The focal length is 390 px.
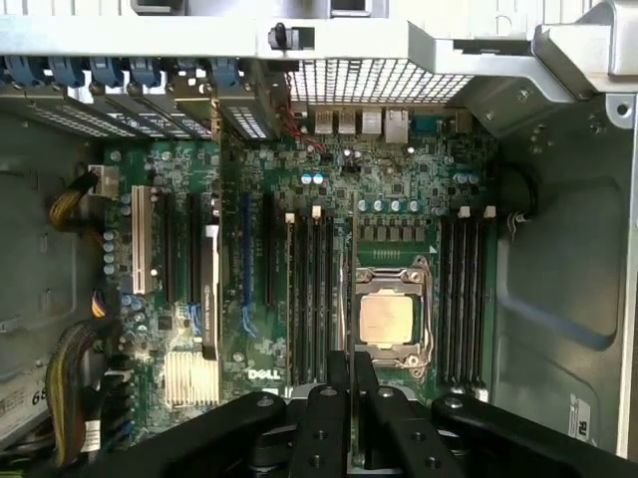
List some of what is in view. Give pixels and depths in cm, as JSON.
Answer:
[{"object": "socket", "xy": [388, 319], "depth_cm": 31.8}]

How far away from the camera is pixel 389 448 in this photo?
0.086 metres

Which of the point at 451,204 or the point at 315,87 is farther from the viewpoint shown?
the point at 451,204

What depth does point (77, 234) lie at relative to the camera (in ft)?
0.973

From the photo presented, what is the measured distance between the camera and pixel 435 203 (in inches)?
12.55

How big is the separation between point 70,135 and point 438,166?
0.928 feet

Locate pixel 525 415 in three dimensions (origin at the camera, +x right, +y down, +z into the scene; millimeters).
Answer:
(147, 122, 275)

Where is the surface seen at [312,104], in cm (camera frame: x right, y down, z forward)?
(-0.4, -10.0, 27.9)

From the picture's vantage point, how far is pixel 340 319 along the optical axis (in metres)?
0.324

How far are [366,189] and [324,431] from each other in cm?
25.1

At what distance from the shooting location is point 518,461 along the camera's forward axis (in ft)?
0.277

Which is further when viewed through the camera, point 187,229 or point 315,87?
point 187,229

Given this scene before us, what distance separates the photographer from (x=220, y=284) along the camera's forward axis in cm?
25.3

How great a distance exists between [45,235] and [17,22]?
0.145 metres

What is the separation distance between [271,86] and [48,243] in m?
0.186

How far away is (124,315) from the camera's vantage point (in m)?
0.320

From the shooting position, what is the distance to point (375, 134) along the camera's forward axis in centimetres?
29.3

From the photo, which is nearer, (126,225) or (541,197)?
(541,197)
